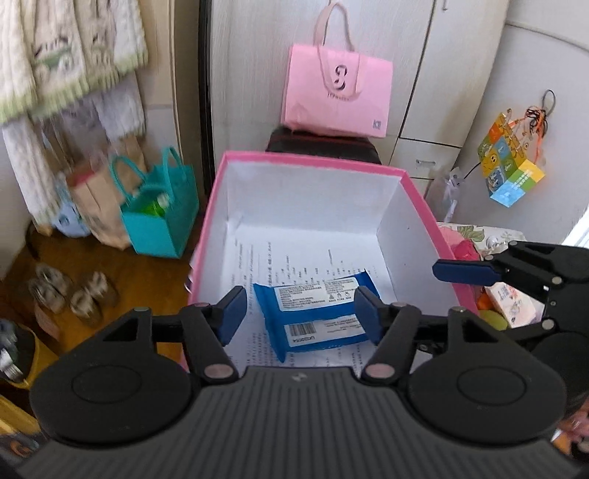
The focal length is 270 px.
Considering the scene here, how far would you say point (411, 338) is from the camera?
2.98 inches

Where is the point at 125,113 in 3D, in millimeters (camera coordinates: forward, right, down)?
(786, -620, -411)

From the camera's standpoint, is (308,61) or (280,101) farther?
(280,101)

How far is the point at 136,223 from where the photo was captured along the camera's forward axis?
73.2 cm

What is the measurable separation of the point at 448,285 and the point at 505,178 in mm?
709

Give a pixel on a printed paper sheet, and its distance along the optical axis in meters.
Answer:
(294, 265), 0.307 meters

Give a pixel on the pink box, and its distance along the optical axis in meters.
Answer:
(420,199), 0.258 meters

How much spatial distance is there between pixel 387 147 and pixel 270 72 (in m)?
0.527

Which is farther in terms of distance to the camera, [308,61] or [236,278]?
[308,61]

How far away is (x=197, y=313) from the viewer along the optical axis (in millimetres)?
93

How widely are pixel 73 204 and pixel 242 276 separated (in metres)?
0.904

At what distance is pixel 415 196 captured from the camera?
26.6 centimetres

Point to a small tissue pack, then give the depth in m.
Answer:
(509,300), 0.243 m

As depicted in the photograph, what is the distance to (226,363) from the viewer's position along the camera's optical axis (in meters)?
0.065

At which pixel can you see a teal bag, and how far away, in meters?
(161,217), 0.718 meters

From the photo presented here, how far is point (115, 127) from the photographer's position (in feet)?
2.602

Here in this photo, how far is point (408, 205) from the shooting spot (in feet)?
0.913

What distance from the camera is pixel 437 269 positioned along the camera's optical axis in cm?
18.9

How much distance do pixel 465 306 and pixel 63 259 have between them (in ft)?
4.699

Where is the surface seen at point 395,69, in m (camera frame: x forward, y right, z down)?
(0.772, 0.328, -0.530)

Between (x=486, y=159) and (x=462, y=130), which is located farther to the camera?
(x=462, y=130)
